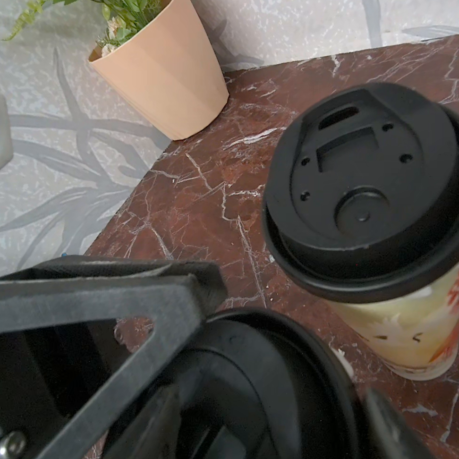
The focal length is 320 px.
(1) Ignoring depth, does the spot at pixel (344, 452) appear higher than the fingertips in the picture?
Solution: No.
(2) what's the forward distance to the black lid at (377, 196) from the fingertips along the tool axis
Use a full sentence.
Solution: Looking down the gripper's axis, the fingertips are behind the black lid at (377, 196) by 0.041 m.
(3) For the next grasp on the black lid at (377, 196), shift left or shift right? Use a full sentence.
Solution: For alignment with the black lid at (377, 196), the direction of travel is right.
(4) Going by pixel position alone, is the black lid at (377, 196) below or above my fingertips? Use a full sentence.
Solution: In the photo, the black lid at (377, 196) is above the fingertips.
